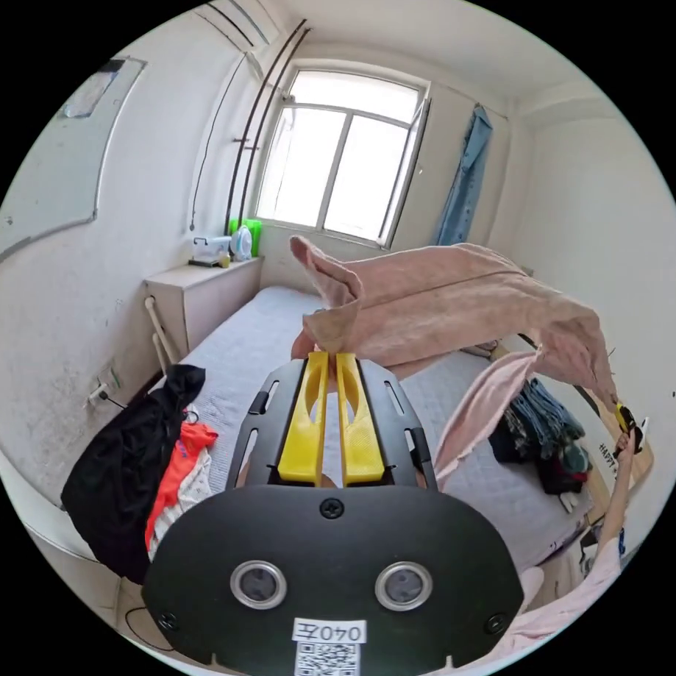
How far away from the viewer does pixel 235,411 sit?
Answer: ~2 ft
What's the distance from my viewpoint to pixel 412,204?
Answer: ~5 ft
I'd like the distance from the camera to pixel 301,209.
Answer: ~6 ft
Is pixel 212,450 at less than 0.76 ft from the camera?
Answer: nope
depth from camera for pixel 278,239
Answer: ~6 ft
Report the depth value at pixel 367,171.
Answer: ~6 ft
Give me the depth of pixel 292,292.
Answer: ~6 ft
